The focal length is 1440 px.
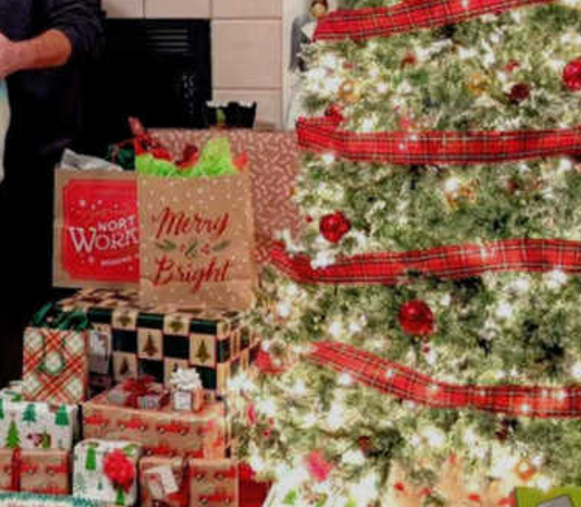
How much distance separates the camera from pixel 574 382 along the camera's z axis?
9.18ft

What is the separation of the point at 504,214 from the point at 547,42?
344mm

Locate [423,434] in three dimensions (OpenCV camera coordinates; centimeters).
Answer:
(26, 35, 285)

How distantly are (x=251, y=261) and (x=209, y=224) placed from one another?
0.12 metres

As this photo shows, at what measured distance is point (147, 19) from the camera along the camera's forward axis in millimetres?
4231

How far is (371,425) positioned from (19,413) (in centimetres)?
73

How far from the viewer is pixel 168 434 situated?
9.71ft

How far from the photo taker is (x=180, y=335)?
10.2 feet

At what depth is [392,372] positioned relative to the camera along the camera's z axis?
9.33 feet

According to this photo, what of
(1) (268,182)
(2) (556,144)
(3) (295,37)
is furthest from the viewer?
(3) (295,37)

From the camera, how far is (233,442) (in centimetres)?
311

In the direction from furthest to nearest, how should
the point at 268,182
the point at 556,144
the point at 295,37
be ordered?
1. the point at 295,37
2. the point at 268,182
3. the point at 556,144

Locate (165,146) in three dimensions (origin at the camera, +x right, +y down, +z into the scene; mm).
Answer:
(-309, -263, 3537)

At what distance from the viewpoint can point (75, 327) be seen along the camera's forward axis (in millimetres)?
3170

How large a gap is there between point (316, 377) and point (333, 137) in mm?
488

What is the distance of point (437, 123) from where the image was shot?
2.81 metres

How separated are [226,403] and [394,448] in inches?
15.1

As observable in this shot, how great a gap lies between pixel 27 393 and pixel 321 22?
103 centimetres

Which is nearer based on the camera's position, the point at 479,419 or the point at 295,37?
the point at 479,419

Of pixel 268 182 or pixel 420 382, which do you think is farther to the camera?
pixel 268 182

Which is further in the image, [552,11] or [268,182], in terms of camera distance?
[268,182]

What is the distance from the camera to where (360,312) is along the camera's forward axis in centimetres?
289

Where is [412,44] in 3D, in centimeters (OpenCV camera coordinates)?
(24, -41, 285)
